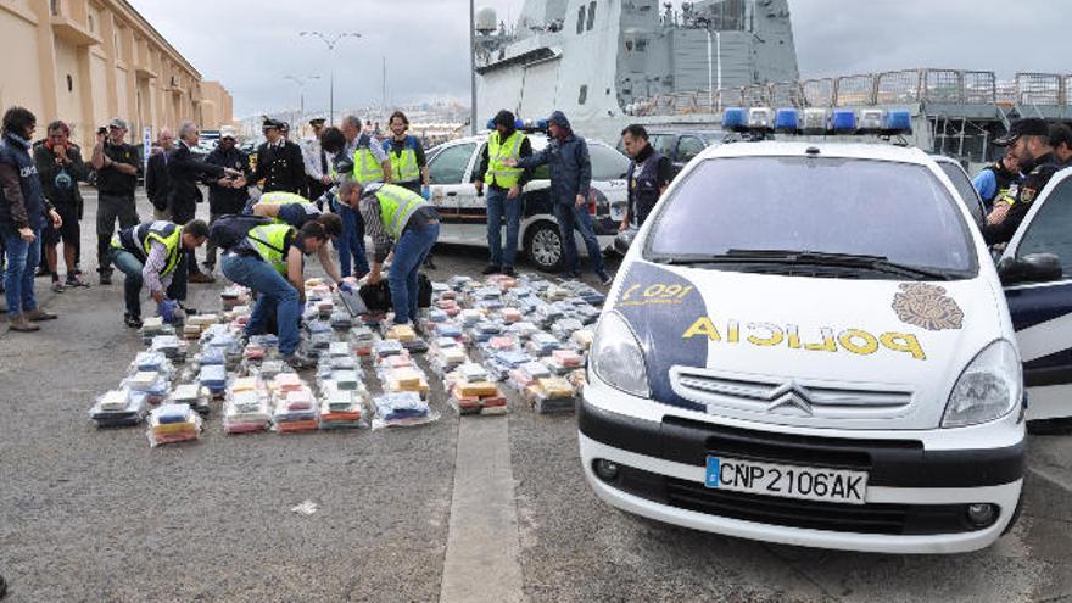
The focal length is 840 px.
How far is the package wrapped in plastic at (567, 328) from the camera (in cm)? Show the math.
Opposite edges: (550, 326), (583, 326)
True size ≈ 26.4 cm
Apparent size = 583 - 550 = 33 px
Depth = focal length · true size / apparent size = 840 · 26.4 / 33 = 672.0 cm
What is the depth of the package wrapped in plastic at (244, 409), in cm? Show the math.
Opposite edges: (222, 412), (270, 412)
True size ≈ 26.3 cm
Apparent size = 270 - 222 = 48 px
Depth = focal length · true size / apparent size = 840 · 26.3 / 48 = 460.2 cm
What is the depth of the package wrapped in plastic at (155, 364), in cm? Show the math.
Opposite edges: (130, 363), (174, 371)
True size ≈ 29.4 cm
Apparent size = √((174 - 130)² + (371 - 363)²) = 45 px
Depth = focal length · true size / apparent size = 840 · 29.4 / 45 = 548.8 cm
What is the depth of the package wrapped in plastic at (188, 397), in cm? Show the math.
Opposite edges: (169, 393), (211, 408)
True size ≈ 26.3 cm
Apparent size = √((211 - 169)² + (408 - 393)²) = 45 px
Depth = focal length · true size / apparent size = 840 · 26.3 / 45 = 490.9 cm
